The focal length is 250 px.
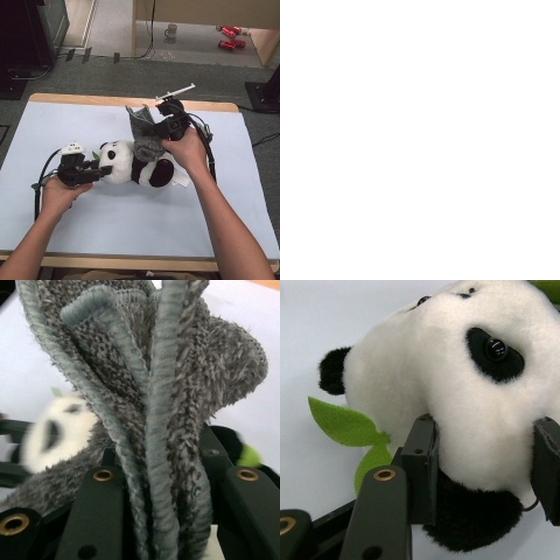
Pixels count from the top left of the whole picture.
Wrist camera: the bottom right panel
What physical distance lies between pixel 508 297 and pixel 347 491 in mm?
132

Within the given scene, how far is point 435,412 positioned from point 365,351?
0.046m

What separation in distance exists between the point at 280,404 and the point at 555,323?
0.556 feet

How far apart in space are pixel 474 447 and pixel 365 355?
0.203 ft

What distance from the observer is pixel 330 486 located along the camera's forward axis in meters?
0.156

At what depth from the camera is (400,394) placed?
0.105 m

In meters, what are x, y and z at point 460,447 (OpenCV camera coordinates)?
(0.014, 0.010, 0.088)

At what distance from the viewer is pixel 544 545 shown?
15.8cm

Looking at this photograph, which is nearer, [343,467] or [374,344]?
[374,344]

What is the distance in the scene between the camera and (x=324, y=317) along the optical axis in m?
0.240

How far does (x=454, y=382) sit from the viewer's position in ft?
0.320

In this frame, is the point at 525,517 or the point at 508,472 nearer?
the point at 508,472

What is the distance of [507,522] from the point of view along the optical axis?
0.093 m

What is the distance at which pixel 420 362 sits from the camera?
0.105m

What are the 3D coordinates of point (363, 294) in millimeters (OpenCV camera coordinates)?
(-58, -131, 277)

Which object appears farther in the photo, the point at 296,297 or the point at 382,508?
the point at 296,297

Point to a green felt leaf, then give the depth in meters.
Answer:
[344, 423], 0.125 meters

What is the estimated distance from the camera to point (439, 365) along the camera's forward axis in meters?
0.099
